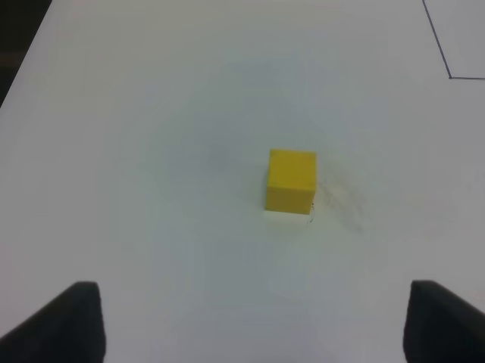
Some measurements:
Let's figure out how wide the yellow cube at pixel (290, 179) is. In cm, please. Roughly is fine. Close to 4 centimetres.
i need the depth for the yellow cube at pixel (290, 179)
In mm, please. Estimated at 375 millimetres.
